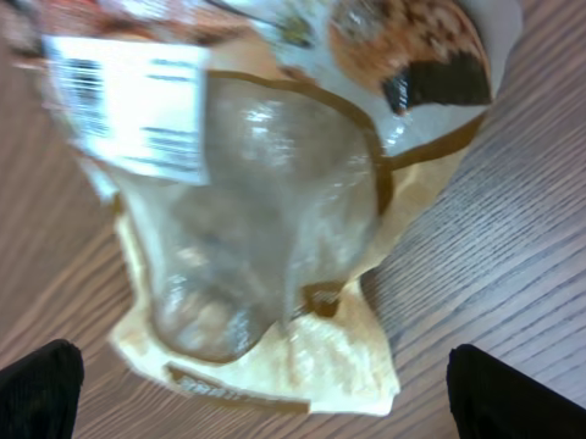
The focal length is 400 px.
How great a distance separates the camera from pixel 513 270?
8.10 inches

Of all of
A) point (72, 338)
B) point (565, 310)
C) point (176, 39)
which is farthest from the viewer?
point (72, 338)

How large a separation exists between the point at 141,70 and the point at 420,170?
0.088 m

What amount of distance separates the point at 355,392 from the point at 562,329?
0.409 feet

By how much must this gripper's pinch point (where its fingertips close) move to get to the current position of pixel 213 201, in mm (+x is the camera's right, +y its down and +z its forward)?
(-22, -40, 39)

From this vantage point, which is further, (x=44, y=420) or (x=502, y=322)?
(x=502, y=322)

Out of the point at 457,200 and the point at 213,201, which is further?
the point at 457,200

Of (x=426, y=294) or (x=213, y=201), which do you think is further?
(x=426, y=294)

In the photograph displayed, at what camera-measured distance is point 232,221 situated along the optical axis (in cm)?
13.7

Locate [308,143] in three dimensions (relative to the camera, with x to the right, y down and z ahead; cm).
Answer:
(0.4, -2.3, 11.7)

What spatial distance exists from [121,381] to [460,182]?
251 mm

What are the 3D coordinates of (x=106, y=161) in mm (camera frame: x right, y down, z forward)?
(-65, -20, 134)

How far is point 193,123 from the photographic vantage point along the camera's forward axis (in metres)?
0.115

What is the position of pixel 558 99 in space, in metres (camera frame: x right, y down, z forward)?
(0.111, -0.050, 0.169)

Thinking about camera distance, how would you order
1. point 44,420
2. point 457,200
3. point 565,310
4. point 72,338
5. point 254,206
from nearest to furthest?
point 44,420, point 254,206, point 457,200, point 565,310, point 72,338

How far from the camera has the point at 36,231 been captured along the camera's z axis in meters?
0.222

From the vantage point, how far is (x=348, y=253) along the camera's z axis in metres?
0.140

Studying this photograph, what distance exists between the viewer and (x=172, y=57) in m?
0.107

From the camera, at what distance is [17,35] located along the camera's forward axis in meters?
0.176

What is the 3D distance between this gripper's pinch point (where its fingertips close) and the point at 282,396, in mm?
88

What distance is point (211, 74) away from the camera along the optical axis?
0.108 meters

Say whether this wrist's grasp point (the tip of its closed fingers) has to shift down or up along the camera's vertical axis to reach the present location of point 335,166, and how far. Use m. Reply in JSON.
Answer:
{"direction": "up", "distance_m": 0.051}

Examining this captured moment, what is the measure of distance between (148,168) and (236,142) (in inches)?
1.30

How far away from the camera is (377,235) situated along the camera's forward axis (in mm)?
137

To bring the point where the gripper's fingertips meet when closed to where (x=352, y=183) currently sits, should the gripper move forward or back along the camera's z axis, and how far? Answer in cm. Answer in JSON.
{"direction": "forward", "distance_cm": 3.1}

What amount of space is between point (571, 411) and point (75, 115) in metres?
0.146

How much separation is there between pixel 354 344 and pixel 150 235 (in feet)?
0.309
